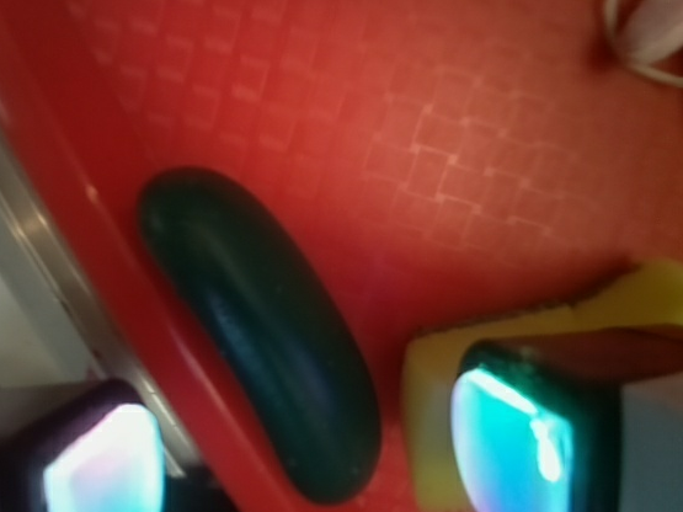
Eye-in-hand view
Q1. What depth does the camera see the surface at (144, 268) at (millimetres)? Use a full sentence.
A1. Measured from the camera, the surface at (144, 268) is 73 mm away.

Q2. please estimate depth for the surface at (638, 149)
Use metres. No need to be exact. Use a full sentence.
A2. The surface at (638, 149) sits 0.09 m from the camera.

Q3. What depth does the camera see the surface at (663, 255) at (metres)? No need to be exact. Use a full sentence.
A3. Looking through the camera, the surface at (663, 255) is about 0.09 m away.

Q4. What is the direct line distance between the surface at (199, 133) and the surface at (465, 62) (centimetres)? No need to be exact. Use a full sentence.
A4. Taking depth into account, the surface at (199, 133) and the surface at (465, 62) are 6 cm apart.

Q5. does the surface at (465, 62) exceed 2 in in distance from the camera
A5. yep

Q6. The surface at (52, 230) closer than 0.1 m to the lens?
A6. yep

